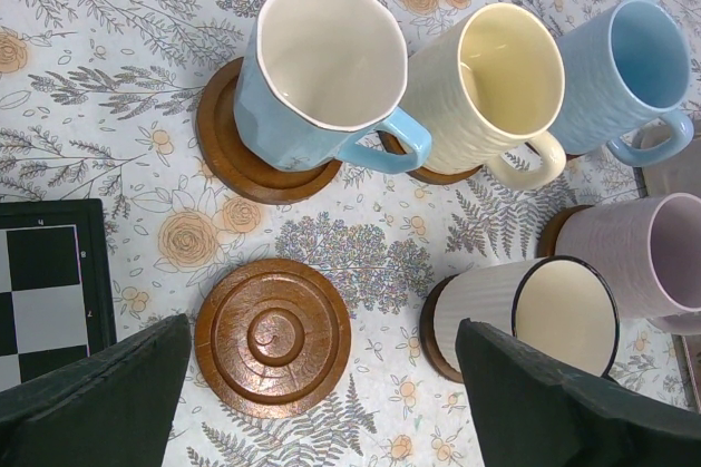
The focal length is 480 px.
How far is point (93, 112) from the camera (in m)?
0.31
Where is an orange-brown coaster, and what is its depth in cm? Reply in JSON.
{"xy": [271, 328], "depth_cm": 33.3}
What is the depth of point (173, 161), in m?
0.33
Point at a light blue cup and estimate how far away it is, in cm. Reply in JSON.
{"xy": [625, 50], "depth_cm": 39.9}
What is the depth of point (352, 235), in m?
0.37
